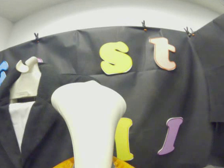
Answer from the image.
In terms of depth, which comes first from the camera: the black suit jacket at (36, 136) or the cream mannequin bust at (26, 81)? Return JSON.
Answer:
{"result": "black suit jacket"}
Which is closer to where the photo was taken from, the spot at (94, 144) or the spot at (16, 104)? Return JSON.
Answer:
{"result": "spot at (94, 144)"}
I'd like to know which is nearer the camera: the spot at (125, 93) or the white plastic garment steamer at (89, 140). Return JSON.
Answer:
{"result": "white plastic garment steamer at (89, 140)"}
